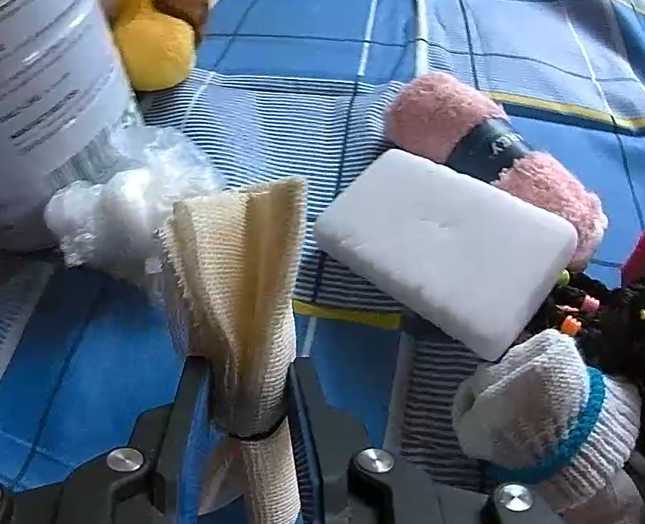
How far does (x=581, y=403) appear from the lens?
0.121m

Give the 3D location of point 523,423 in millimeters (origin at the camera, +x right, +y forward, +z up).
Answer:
(62, 125, -48)

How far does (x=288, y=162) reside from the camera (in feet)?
0.787

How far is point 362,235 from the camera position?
0.187 m

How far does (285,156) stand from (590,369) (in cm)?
17.9

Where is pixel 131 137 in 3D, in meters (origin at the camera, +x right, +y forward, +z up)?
(-0.097, 0.219, 0.065)

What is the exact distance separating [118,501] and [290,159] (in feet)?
0.656

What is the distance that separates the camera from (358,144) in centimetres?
24.2

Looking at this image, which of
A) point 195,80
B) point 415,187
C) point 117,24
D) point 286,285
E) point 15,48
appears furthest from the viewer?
point 195,80

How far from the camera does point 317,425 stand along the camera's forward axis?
8.9cm

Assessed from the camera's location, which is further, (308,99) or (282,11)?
(282,11)

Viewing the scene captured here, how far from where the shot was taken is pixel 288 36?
30.5 cm

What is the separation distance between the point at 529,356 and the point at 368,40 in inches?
9.75

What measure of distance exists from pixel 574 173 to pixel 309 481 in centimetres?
22.9

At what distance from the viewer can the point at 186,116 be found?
0.837 ft

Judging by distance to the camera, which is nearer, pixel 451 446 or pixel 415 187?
pixel 451 446

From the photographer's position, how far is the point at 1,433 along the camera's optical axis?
15.3cm

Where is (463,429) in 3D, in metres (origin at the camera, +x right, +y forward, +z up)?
(0.049, 0.145, -0.056)

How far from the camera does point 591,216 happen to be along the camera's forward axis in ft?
0.562

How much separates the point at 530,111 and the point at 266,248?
22.1 centimetres

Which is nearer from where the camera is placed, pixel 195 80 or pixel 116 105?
pixel 116 105

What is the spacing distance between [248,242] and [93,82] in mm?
130

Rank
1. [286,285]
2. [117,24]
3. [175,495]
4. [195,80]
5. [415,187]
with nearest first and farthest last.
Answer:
[175,495]
[286,285]
[415,187]
[117,24]
[195,80]
